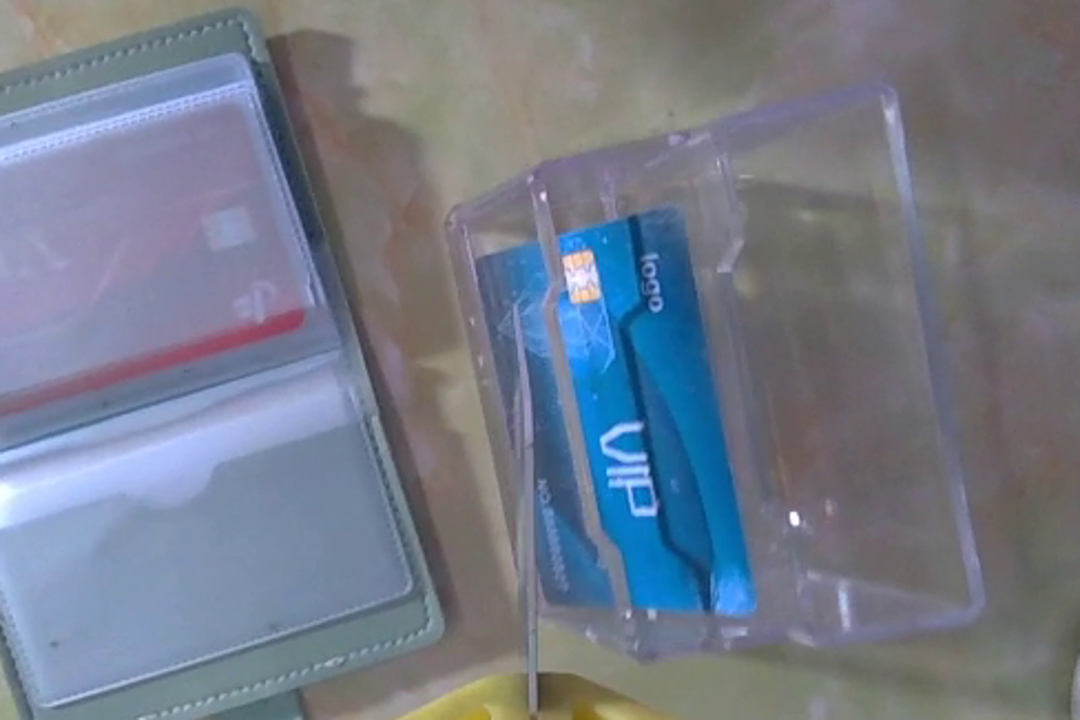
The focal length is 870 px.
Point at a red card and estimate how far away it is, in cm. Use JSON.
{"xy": [80, 255], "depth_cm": 19.5}
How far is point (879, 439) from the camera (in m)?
0.225
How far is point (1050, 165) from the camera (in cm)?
22.5
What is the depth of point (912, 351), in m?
0.225
